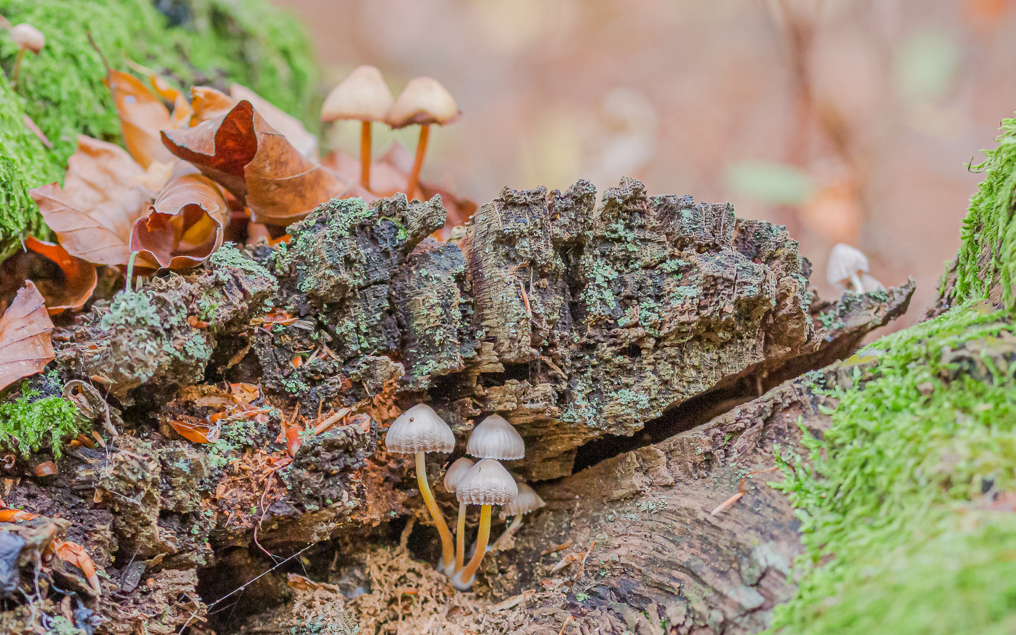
[request] From the camera's point of view, is the spot at pixel (87, 524) more than 0.066 m away? True or false?
[reply] True.
[request] What's the distance from my viewpoint to the mushroom stem at (435, 510)? [metres]
[reply] 0.19
[request] Tell me the distance between the mushroom stem at (435, 510) and the mushroom at (421, 442). [metres]
[reply] 0.03
[request] From the bell-shaped mushroom cap at (423, 104), how far is the cluster of mushrooms at (465, 481)? [metres]
[reply] 0.12
[request] Does the gap between the lens and the orange autumn leaf at (256, 164) exceed 0.1 m? True or false?
[reply] True.
